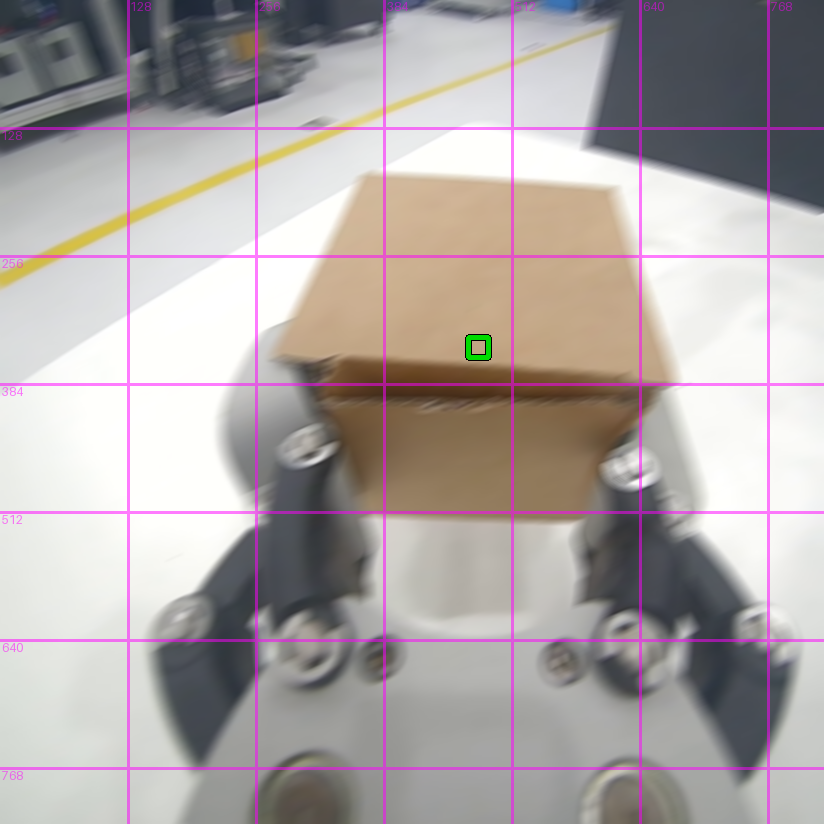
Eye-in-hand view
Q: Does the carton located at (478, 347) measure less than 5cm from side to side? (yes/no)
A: no
